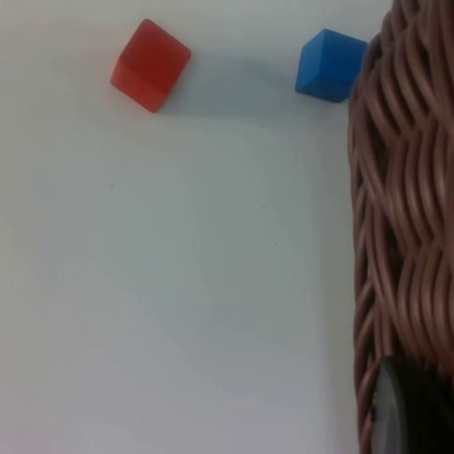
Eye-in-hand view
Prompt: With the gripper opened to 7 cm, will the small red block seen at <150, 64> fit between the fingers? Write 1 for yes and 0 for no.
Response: 1

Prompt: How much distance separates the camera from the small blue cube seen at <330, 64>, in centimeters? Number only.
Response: 32.7

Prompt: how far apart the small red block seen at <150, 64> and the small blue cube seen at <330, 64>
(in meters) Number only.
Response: 0.104

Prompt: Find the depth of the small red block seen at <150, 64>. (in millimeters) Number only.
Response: 291

